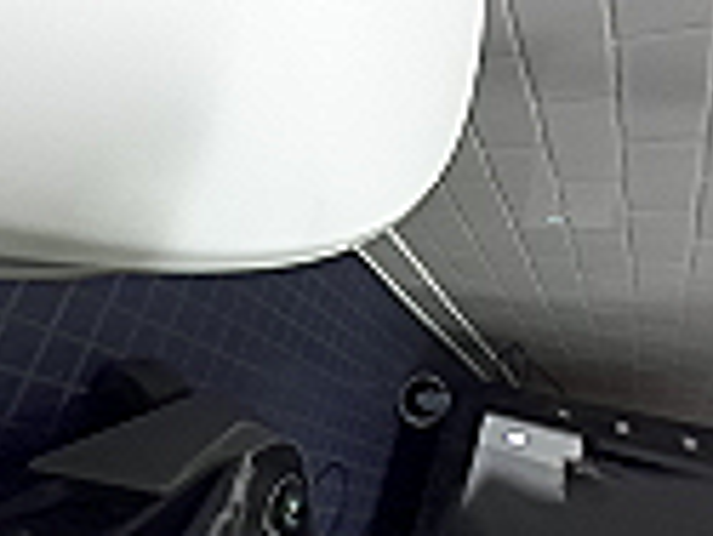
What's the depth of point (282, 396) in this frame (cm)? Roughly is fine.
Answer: It's roughly 89 centimeters from the lens.
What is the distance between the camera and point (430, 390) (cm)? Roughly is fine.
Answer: Point (430, 390) sits about 128 centimeters away.
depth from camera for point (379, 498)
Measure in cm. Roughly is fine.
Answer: 124 centimeters or so.
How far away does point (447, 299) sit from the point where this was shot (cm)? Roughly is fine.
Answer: 122 centimeters, roughly.
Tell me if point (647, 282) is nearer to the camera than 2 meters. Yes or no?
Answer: Yes
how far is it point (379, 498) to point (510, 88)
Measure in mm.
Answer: That's roughly 1023 millimeters.
